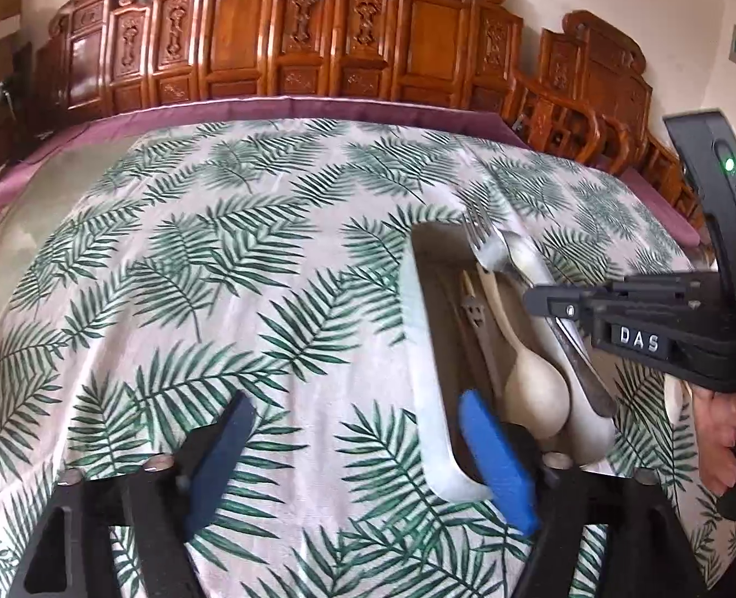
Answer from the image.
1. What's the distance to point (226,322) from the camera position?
25.0 cm
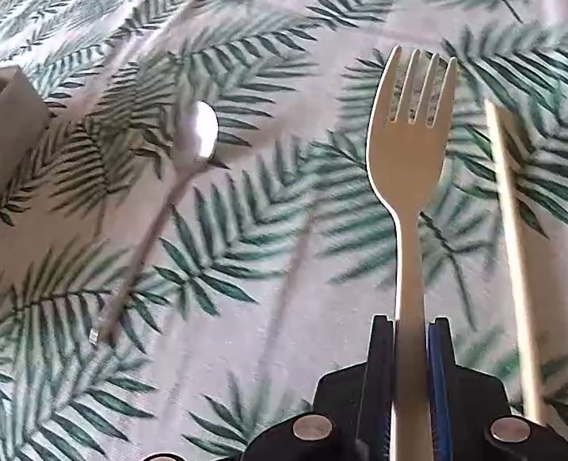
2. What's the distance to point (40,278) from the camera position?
26.8 cm
